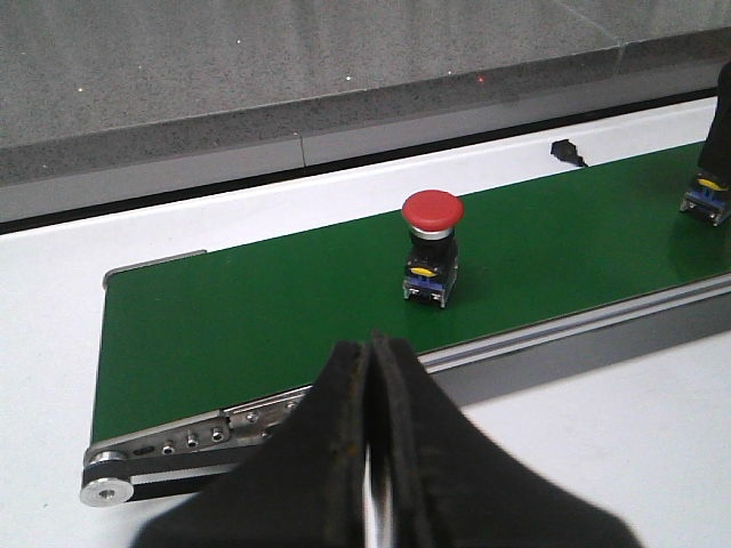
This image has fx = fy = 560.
hey which is further back, the point at column 170, row 150 or the red button at column 433, row 210
Tell me briefly. The point at column 170, row 150 is deeper.
Using depth, how far is the point at column 21, row 24 from the red button at column 433, row 210? No need to be exact. Tell me briefly. 30 inches
How far into the scene is the point at column 375, row 88, counting from the camera? No need to be exact. Tell me briefly. 23 inches, roughly.
Could you estimate how far the point at column 152, row 77 is from the camera? No need to be exact. Tell me briefly. Estimated at 25 inches.
What distance separates the point at column 21, row 24 from the camera? No need to be exact. Tell me briefly. Somewhere near 31 inches.
Which object, the point at column 249, row 485 or the point at column 387, row 178, has more distance to the camera? Tell me briefly. It would be the point at column 387, row 178.
Looking at this photo, what's the depth of the point at column 572, row 235? No need to be exact. Tell me briefly. The camera is 17 inches from the point at column 572, row 235.
I'd like to know the distance between the point at column 572, row 235 and the point at column 249, row 485. No need to be exact. Tell me briefly. It comes to 16 inches.
